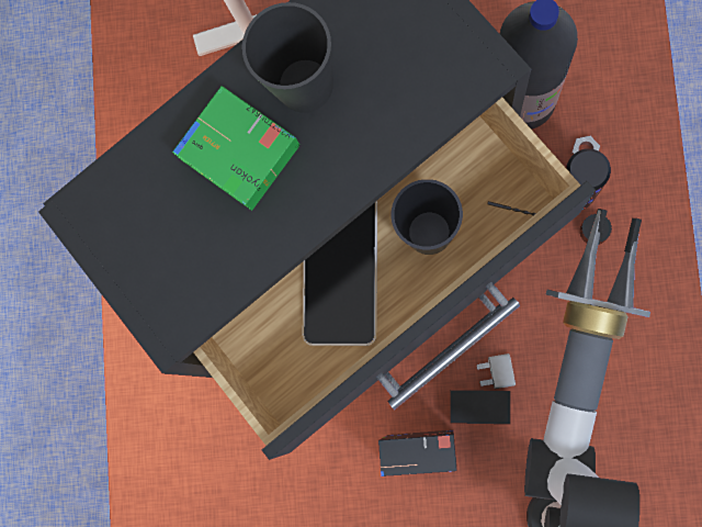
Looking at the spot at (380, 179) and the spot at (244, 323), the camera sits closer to the spot at (380, 179).
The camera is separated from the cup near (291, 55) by three feet.
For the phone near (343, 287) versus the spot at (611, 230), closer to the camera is the phone near (343, 287).
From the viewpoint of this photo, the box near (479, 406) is four feet away.
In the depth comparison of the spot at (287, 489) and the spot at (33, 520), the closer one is the spot at (287, 489).
